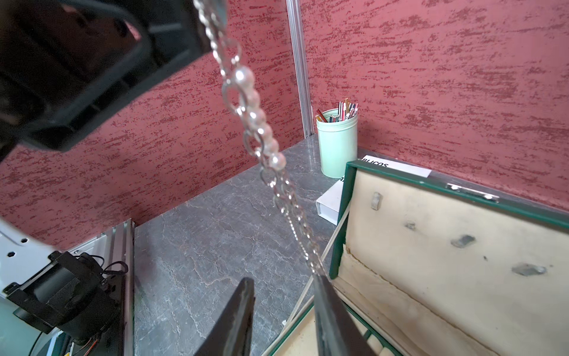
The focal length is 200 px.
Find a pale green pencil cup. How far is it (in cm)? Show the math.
Pixel: (336, 134)
Endpoints: (319, 149), (356, 145)
Apparent size = √((356 − 319)² + (149 − 145)²) = 37 px
Actual size ≈ 9.7 cm
Distance from the camera = focal length × actual size / apparent size = 200 × 9.7 / 37 = 52.4 cm
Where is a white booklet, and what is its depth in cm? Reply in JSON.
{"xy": [329, 202], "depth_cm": 43.8}
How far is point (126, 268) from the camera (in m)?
0.43
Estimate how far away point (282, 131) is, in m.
0.84
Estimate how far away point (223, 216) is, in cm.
53.8
